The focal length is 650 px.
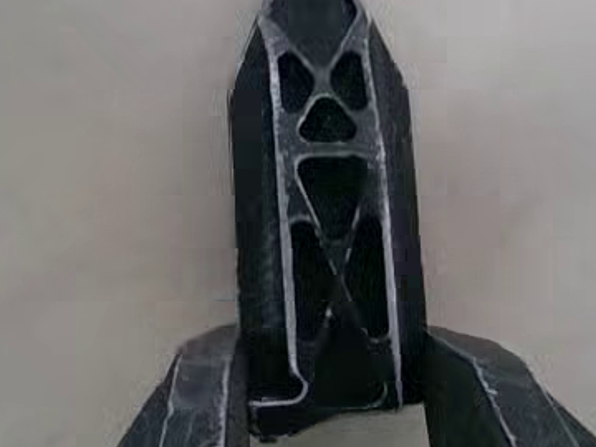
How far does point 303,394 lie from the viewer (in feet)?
0.288

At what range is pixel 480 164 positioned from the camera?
11.1 cm

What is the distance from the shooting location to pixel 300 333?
0.288 ft

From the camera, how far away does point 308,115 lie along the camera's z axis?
0.092 meters

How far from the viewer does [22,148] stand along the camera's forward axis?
0.346 ft

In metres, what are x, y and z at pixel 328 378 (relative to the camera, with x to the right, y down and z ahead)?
(0.004, 0.021, 0.088)

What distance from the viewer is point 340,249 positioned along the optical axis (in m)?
0.090

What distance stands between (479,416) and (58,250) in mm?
69

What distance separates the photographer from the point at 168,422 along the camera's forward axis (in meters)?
0.069

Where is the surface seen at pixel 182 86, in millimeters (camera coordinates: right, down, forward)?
(-19, -22, 108)

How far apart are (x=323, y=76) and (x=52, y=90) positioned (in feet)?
0.150

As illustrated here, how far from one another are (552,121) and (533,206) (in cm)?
1.5

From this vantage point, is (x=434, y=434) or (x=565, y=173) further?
(x=565, y=173)

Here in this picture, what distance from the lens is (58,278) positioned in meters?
0.104

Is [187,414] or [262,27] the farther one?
[262,27]

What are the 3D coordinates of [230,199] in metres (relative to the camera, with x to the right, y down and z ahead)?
(-0.011, -0.004, 0.108)

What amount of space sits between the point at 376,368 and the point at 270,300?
1.7cm

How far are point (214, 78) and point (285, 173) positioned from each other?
0.092 ft

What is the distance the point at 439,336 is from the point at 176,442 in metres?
0.041

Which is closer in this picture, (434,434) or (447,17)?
(434,434)

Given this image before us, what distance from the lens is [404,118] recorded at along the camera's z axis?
0.354 feet
